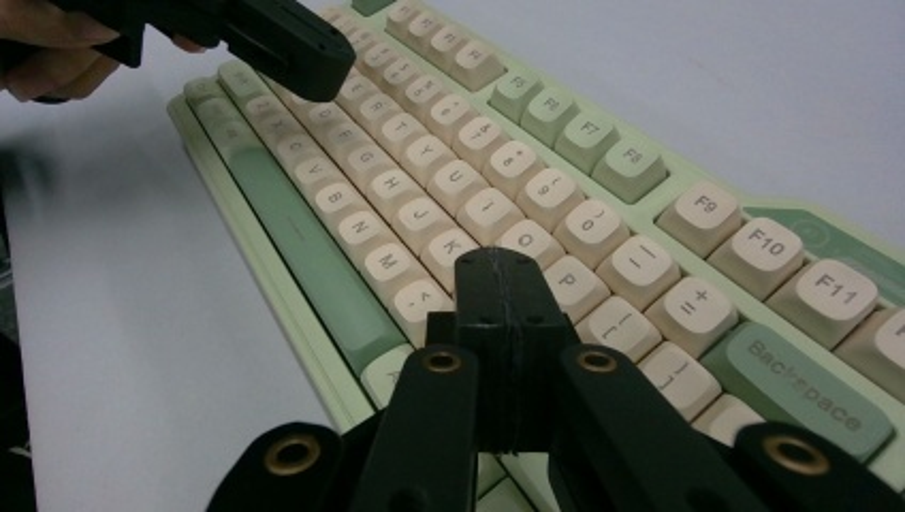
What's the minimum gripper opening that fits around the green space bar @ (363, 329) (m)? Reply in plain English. 0.016 m or so.
